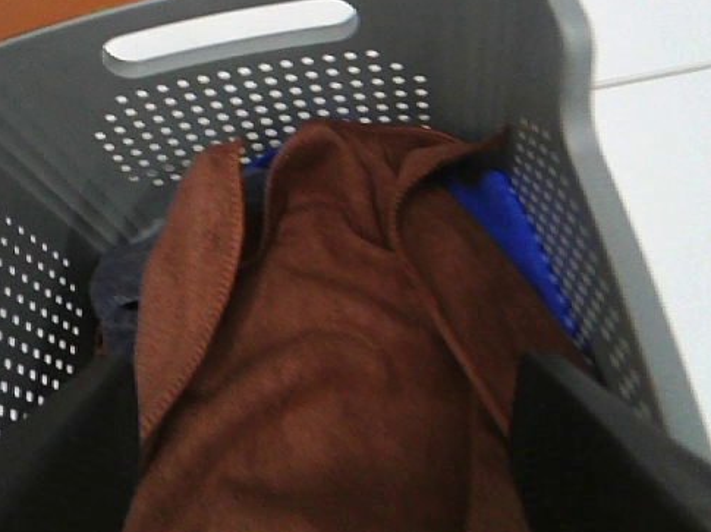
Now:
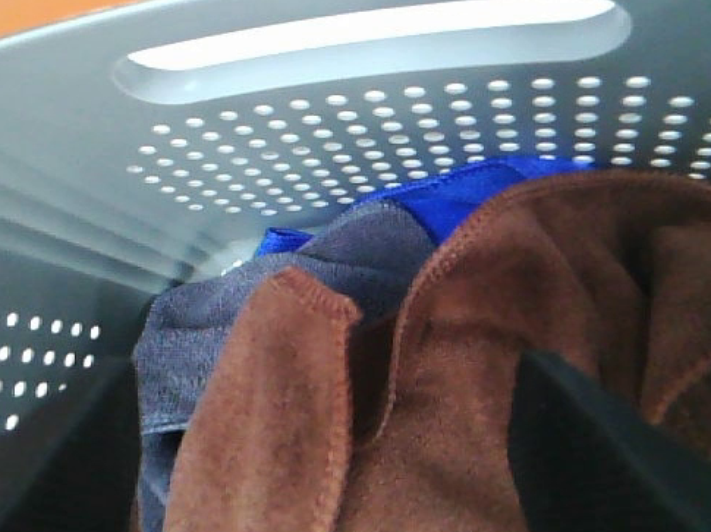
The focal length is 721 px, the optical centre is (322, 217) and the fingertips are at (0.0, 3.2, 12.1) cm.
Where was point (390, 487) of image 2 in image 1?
[270, 280]
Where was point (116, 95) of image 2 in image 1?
[98, 70]
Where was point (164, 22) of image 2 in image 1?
[134, 18]
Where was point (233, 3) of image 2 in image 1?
[170, 5]
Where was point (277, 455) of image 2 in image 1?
[205, 236]
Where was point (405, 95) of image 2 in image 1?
[260, 70]
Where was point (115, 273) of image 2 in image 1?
[78, 226]
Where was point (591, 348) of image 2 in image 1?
[368, 192]
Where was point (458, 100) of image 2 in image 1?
[288, 73]
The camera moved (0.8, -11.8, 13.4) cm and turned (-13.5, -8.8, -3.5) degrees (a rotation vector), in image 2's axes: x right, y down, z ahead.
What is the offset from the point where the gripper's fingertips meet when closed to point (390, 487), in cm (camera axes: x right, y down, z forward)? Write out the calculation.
In image 1: (270, 280)
Lens distortion: small
Corrected for the turn = (270, 280) rotated by (13.5, 8.8, 3.5) degrees = (383, 109)
Parallax in y = 109 - 487 = -378 px
Pixels from centre = 109 - 217 = -108 px
Depth = (focal length × move down - pixels from centre × move ahead) / parallax = (721 × (-11.8) - (-108) × 13.4) / (-378) = (-8507.8 - (-1447.2)) / (-378) = -7060.6 / (-378) = 18.7 cm
Right of the camera = (x - centre x) × depth / focal length = (390 - 322) × 18.7 / 721 = 1.8 cm
Down from the camera = (y - centre y) × depth / focal length = (487 - 217) × 18.7 / 721 = 7.0 cm
From the fingertips = (right, down, depth) - fingertips = (1.8, 7.0, 18.7) - (0.0, 3.2, 12.1) = (1.8, 3.8, 6.6) cm
Between the fingers? no
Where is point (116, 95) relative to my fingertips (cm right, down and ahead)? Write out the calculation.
In image 1: (98, 70)
Lens distortion: small
Corrected for the turn = (98, 70) rotated by (13.5, 8.8, 3.5) degrees = (217, -122)
Parallax in y = -122 - 95 = -217 px
Pixels from centre = -122 - 217 = -339 px
Depth = (focal length × move down - pixels from centre × move ahead) / parallax = (721 × (-11.8) - (-339) × 13.4) / (-217) = (-8507.8 - (-4542.6)) / (-217) = -3965.2 / (-217) = 18.3 cm
Right of the camera = (x - centre x) × depth / focal length = (116 - 322) × 18.3 / 721 = -5.2 cm
Down from the camera = (y - centre y) × depth / focal length = (95 - 217) × 18.3 / 721 = -3.1 cm
From the fingertips = (right, down, depth) - fingertips = (-5.2, -3.1, 18.3) - (0.0, 3.2, 12.1) = (-5.2, -6.3, 6.2) cm
Between the fingers? no
